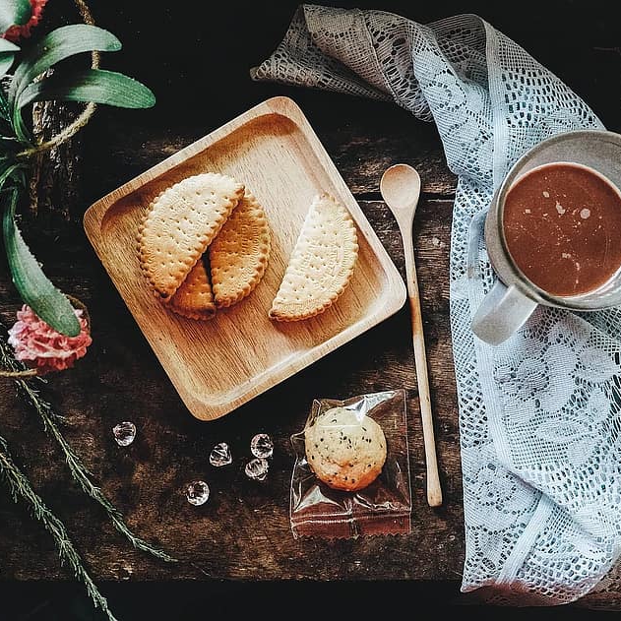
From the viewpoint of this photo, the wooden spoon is 615 millimeters away.
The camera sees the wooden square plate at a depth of 616 millimeters.
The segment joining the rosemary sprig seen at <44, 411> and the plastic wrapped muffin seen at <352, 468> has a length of 170 millimeters.
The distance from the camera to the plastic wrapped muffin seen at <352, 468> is 598 millimeters.
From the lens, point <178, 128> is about 624 millimeters away.
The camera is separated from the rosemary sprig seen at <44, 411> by 608 millimeters.
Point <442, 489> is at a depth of 612 millimeters.
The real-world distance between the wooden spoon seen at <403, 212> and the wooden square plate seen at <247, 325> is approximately 106 millimeters.
